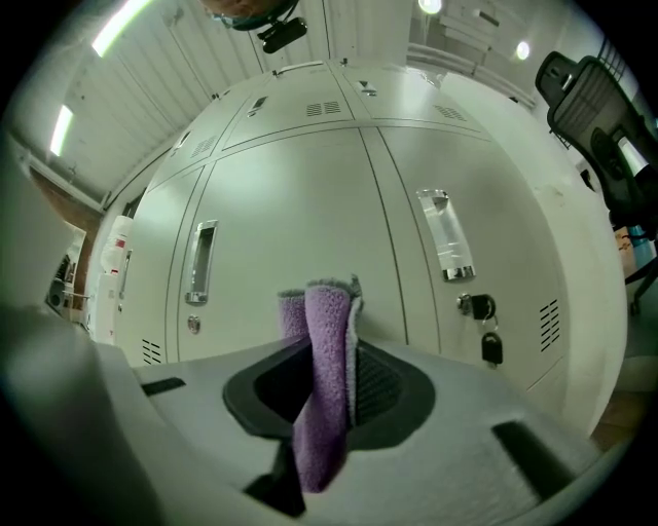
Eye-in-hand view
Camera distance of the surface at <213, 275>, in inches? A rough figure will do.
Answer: around 6in
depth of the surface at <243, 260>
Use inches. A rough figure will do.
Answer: around 6in
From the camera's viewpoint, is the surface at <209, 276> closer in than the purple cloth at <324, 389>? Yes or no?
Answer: no
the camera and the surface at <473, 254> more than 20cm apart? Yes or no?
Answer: no
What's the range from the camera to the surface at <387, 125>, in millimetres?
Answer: around 202mm
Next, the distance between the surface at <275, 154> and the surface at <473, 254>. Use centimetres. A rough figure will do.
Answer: around 29cm
